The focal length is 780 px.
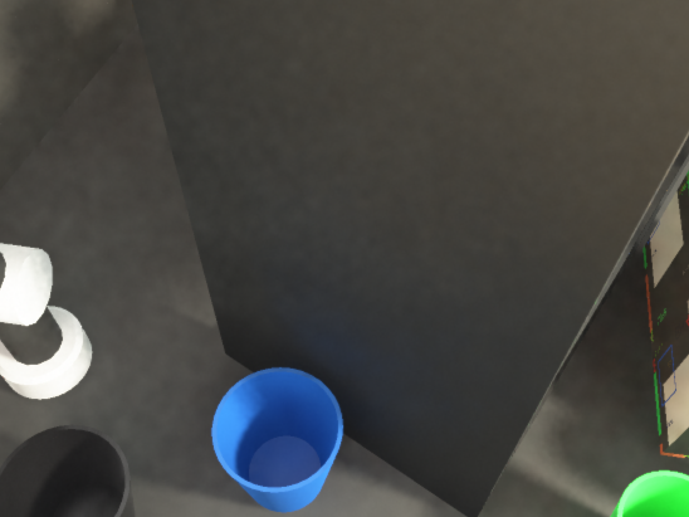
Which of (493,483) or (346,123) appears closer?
(346,123)

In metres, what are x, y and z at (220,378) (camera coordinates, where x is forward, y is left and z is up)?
(0.634, 0.100, -0.097)

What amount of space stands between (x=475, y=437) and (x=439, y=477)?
0.326 ft

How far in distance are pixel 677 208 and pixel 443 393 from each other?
0.305m

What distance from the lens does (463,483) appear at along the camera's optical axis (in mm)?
531

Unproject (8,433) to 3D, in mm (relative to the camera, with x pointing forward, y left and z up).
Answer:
(607, 259, -135)

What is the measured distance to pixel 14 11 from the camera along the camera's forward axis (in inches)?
26.70

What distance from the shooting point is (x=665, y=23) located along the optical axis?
20.4 cm

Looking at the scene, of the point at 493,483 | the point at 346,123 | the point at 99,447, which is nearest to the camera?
the point at 346,123

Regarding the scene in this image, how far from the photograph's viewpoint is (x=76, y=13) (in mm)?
758

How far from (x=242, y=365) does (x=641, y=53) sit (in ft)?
1.572

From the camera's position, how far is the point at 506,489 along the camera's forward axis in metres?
0.585

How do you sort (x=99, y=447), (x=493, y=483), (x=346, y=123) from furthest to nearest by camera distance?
(x=99, y=447) > (x=493, y=483) > (x=346, y=123)

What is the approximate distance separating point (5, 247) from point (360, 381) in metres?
0.253

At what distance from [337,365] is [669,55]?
1.124ft

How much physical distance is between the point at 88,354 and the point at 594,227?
18.48 inches

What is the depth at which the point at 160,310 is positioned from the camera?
0.668 m

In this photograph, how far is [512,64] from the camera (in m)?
0.245

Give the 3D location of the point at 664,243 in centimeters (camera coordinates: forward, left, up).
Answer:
(65.0, -26.8, 1.3)

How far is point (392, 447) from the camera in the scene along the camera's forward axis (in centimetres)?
56.3

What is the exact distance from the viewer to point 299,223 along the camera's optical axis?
15.96 inches

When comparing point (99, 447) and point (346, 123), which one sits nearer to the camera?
point (346, 123)
